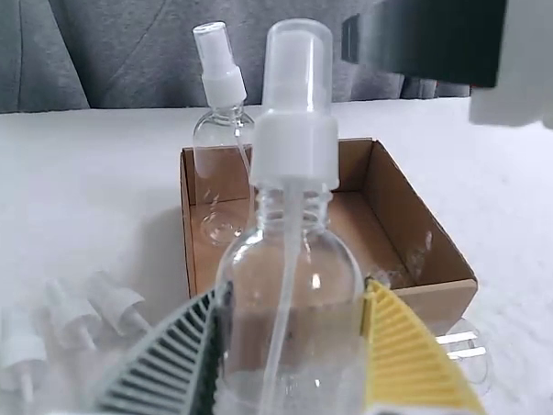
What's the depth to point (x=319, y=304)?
0.110 meters

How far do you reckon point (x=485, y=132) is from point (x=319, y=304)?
0.507 meters

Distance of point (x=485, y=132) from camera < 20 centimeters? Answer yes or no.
no

